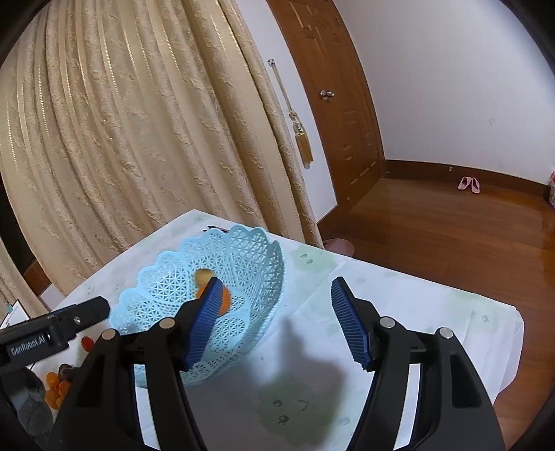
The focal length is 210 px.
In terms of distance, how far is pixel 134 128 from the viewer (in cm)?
60.9

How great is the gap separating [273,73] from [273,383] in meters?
1.30

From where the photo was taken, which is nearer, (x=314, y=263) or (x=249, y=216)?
(x=314, y=263)

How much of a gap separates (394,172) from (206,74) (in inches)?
81.24

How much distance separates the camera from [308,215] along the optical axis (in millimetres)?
1080

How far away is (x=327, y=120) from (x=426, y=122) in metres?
1.07

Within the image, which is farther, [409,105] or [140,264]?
[409,105]

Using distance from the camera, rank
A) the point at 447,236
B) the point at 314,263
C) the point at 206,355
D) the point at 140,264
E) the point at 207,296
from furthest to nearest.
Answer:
the point at 447,236
the point at 140,264
the point at 314,263
the point at 206,355
the point at 207,296

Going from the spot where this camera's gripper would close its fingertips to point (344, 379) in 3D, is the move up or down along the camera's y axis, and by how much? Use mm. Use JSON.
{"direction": "down", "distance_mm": 73}

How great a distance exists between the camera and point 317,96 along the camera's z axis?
1.23 meters

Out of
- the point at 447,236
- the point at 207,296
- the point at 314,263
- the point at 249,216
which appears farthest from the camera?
the point at 447,236

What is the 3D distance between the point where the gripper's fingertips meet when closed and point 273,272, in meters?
0.07

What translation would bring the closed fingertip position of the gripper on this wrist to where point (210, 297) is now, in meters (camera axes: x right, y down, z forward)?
(-0.033, -0.002, -0.032)

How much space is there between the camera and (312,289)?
207 mm

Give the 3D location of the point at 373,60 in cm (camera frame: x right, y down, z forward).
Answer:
(95.5, -162.5, 143.1)

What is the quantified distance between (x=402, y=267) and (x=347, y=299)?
120.9 centimetres

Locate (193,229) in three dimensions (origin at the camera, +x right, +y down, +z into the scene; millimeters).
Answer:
(-184, 5, 459)

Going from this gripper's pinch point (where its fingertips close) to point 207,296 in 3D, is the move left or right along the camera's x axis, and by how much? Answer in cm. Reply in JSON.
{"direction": "left", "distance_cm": 3.4}

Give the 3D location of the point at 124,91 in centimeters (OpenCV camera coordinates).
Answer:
(-56.8, -51.3, 52.9)

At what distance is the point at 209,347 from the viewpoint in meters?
0.18

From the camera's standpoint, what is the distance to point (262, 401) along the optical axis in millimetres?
121

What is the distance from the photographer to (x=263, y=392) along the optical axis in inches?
5.04

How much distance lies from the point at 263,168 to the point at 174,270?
700 mm

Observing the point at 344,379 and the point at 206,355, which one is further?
the point at 206,355

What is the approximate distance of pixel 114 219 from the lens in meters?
0.56

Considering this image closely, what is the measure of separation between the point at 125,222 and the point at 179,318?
0.80 meters

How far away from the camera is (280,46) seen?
0.96m
